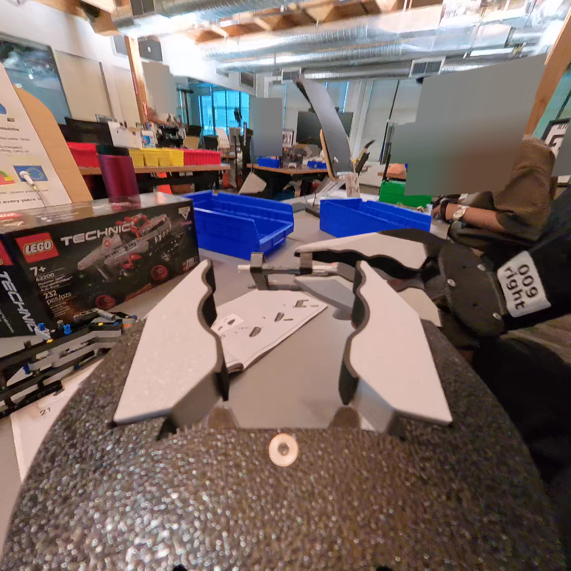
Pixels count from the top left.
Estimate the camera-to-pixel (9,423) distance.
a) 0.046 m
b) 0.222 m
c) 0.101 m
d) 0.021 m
b)
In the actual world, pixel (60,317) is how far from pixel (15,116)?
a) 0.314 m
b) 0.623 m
a)
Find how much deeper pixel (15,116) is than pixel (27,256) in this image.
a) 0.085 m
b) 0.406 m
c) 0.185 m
a)
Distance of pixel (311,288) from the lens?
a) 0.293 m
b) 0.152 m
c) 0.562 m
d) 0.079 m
b)
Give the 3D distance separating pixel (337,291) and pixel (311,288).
0.016 m
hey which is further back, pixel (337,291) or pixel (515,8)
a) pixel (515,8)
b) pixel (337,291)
a)
